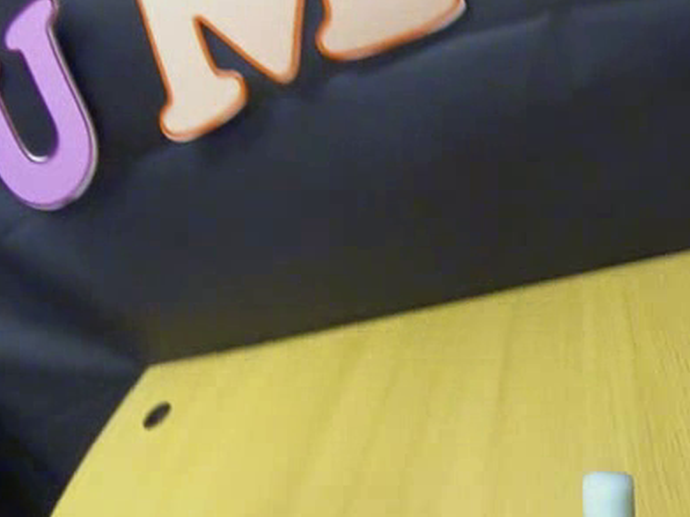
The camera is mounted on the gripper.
the surface at 388,375 distance from viewpoint: 0.586 m
measured depth of the surface at 257,405: 0.657 m
the surface at 196,189 depth from viewpoint: 0.685 m
the surface at 486,334 camera depth: 0.567 m
distance between the surface at 486,334 and the surface at 388,375: 0.116 m
the surface at 254,248 distance from lens: 0.709 m
